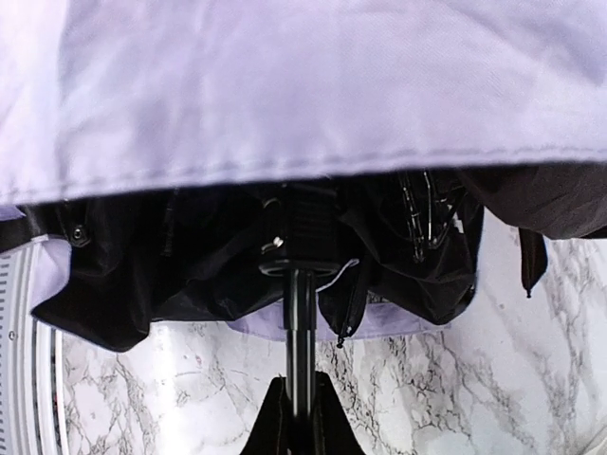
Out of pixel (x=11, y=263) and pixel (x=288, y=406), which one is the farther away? Pixel (x=11, y=263)
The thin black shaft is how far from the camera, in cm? 7.6 centimeters
